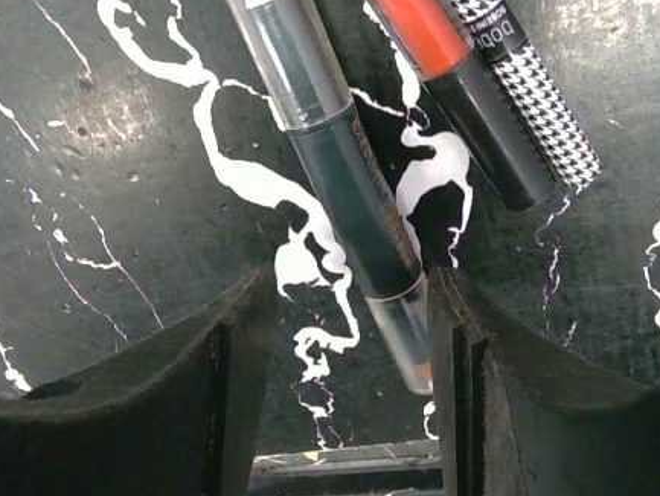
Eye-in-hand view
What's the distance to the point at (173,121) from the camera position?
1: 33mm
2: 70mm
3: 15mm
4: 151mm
4
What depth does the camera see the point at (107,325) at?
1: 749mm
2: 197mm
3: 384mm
2
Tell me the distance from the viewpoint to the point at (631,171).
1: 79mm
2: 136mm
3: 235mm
2
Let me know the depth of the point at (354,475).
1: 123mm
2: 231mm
2
